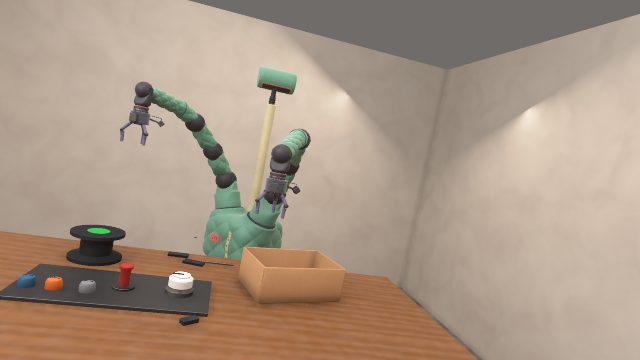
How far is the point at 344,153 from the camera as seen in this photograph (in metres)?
4.389

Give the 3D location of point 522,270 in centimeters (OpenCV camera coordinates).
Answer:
(152.0, 67.9, 297.7)

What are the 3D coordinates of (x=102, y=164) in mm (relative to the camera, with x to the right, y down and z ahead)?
(-2115, -151, 3856)

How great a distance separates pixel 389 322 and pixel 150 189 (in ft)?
10.634

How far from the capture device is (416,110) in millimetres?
4521

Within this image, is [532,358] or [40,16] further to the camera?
[40,16]

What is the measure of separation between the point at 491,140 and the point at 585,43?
1.052 meters

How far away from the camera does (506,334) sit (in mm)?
3022

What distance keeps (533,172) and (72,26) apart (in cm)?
420.1

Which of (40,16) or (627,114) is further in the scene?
(40,16)

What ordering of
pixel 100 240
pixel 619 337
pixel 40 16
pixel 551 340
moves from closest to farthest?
pixel 100 240 → pixel 619 337 → pixel 551 340 → pixel 40 16

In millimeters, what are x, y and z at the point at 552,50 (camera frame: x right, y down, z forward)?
(1795, -1000, 3061)

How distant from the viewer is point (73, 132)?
3768mm

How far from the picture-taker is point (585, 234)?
2527 millimetres

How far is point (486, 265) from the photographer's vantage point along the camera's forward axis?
3.368 metres

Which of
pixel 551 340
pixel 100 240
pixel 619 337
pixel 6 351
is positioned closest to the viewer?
pixel 6 351

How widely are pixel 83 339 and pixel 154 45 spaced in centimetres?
349.3

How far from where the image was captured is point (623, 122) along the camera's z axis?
240.9cm

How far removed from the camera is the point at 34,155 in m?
3.717

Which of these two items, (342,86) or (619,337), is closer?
(619,337)

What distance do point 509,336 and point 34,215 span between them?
430.3 cm

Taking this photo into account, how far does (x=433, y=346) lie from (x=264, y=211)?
1.076 meters

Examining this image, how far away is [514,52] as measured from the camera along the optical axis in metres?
3.486
